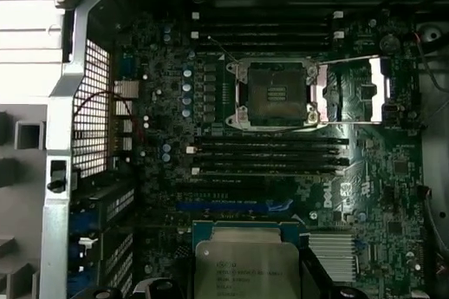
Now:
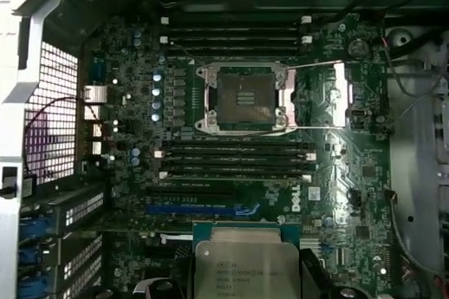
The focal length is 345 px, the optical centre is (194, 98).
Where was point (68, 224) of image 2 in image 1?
[108, 219]
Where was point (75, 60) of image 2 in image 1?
[107, 55]
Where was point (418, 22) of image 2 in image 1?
[447, 18]
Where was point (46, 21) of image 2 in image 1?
[89, 14]
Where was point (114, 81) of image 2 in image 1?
[144, 76]
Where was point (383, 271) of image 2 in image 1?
[417, 267]
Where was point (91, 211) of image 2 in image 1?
[125, 207]
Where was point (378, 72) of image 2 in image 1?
[409, 67]
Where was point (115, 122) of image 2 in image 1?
[146, 118]
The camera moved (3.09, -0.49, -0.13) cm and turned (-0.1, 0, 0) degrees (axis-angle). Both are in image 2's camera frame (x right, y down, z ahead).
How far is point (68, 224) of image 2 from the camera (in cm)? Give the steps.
Same point in image 1: (108, 219)
Lens distortion: small
Without the rotation = (108, 219) rotated by (0.1, 0, 0) degrees = (108, 218)
Disparity in x = 108 - 68 = 40 px
Pixels from centre = 108 - 194 = -86 px
Depth = (focal length × move right - pixels from centre × move ahead) / disparity = (345 × 3.09 - (-86) × (-0.13)) / 40 = (1066.05 - 11.18) / 40 = 1054.87 / 40 = 26.4 cm
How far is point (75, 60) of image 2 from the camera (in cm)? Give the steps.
Same point in image 1: (107, 55)
Lens distortion: small
Without the rotation = (107, 55) rotated by (0.1, 0, 0) degrees = (107, 54)
Disparity in x = 107 - 75 = 32 px
Pixels from centre = 107 - 194 = -87 px
Depth = (focal length × move right - pixels from centre × move ahead) / disparity = (345 × 3.09 - (-87) × (-0.13)) / 32 = (1066.05 - 11.31) / 32 = 1054.74 / 32 = 33.0 cm
